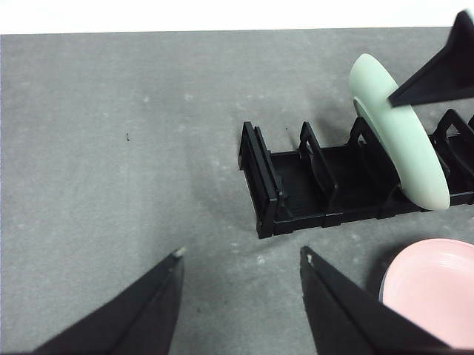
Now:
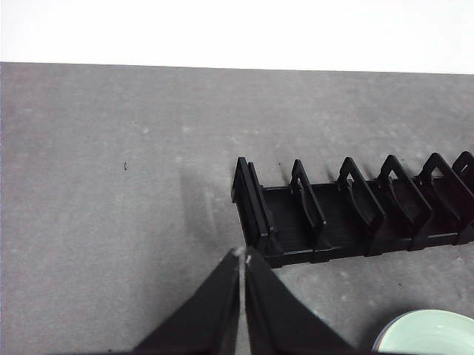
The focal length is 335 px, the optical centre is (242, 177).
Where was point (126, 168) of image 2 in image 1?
[128, 139]
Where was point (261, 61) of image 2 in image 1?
[263, 20]
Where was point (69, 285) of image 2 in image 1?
[79, 257]
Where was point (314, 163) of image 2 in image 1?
[323, 127]
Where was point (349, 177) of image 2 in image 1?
[360, 138]
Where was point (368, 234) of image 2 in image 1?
[380, 196]
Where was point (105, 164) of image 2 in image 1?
[107, 135]
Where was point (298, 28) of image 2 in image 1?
out of view
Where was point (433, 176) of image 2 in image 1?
[448, 134]
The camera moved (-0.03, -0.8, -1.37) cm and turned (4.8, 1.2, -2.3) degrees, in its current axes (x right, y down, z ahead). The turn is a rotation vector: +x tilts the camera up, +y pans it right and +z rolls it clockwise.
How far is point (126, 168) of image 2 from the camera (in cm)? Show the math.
In image 1: (128, 139)
Lens distortion: small
With the camera's turn undone = (128, 139) rotated by (-4.8, -1.2, 2.3) degrees = (122, 162)
Disparity in y = 162 - 168 = -6 px, too small to triangulate
Estimated depth ≈ 49.2 cm
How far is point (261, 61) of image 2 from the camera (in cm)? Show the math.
In image 1: (263, 20)
Lens distortion: small
With the camera's turn undone = (263, 20) rotated by (-4.8, -1.2, 2.3) degrees = (261, 54)
Disparity in y = 54 - 61 = -7 px, too small to triangulate
Estimated depth ≈ 74.1 cm
